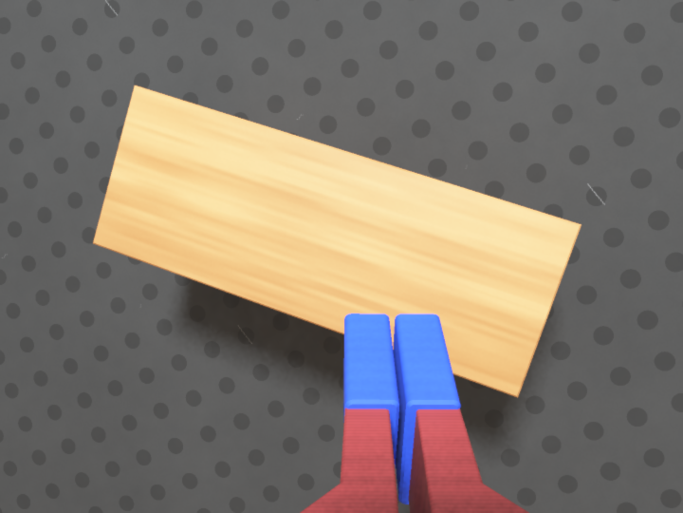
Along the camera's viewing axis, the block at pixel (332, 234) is 18 cm out.
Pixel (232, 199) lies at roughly 19 cm from the camera.
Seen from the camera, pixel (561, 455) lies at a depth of 26 cm.
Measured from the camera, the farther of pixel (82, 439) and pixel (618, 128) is pixel (82, 439).
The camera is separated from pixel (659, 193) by 24 cm.
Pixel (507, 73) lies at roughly 25 cm from the camera.
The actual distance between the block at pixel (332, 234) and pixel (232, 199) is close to 3 cm.
